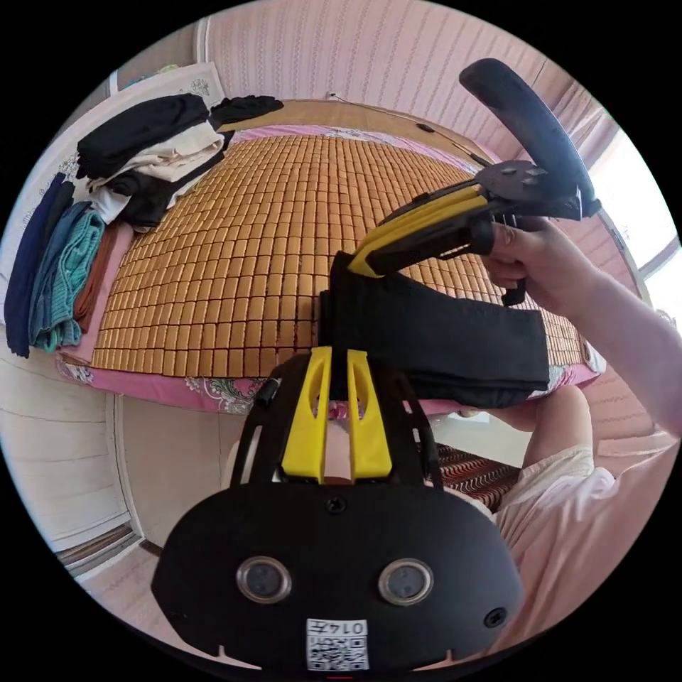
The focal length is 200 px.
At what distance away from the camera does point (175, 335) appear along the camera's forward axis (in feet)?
0.863

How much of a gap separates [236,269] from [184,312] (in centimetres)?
11.7

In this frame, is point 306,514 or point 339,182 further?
point 339,182

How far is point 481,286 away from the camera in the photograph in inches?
14.93

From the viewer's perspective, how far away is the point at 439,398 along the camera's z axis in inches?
11.94

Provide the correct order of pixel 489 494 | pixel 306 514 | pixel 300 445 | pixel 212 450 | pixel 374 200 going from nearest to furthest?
pixel 306 514 < pixel 300 445 < pixel 489 494 < pixel 374 200 < pixel 212 450

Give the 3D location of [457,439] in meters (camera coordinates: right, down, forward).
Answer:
(0.583, 0.463, 0.865)

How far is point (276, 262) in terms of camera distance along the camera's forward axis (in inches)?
12.50

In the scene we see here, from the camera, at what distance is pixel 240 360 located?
0.269 meters

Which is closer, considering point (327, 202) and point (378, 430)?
point (378, 430)

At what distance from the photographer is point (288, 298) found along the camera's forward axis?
0.303m

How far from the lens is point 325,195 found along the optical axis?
1.263 feet

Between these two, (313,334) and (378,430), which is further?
(313,334)

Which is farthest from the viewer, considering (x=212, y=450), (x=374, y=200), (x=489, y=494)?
(x=212, y=450)

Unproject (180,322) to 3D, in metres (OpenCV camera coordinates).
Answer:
(-0.275, -0.044, 0.270)

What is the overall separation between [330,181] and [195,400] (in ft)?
1.861

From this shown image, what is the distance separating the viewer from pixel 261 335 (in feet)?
0.934

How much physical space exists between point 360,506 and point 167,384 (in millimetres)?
362

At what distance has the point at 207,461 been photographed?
2.185 ft

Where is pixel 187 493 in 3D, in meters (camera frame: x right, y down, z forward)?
(-0.720, 0.671, 0.605)

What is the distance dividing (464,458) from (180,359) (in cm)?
76.0

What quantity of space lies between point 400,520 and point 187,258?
471mm

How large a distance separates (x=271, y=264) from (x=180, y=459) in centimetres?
94.9
